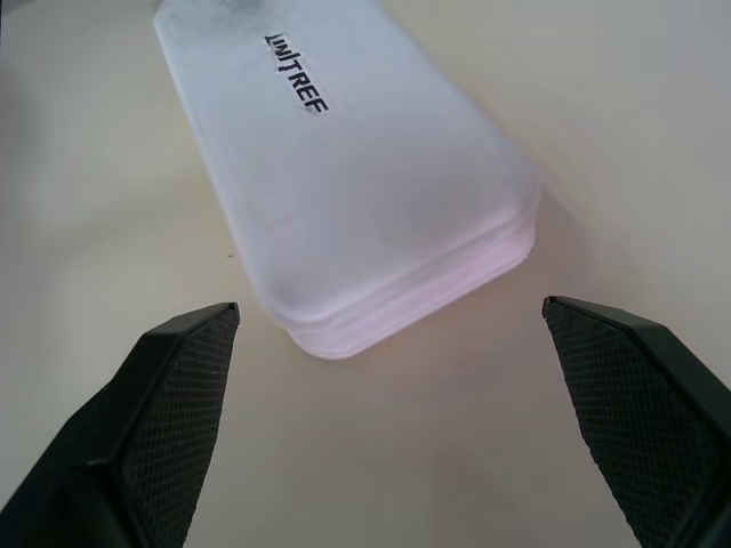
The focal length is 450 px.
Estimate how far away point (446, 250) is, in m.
0.113
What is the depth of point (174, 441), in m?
0.067
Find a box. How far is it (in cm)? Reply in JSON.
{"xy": [343, 160], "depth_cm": 13.3}
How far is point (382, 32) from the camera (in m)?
0.165
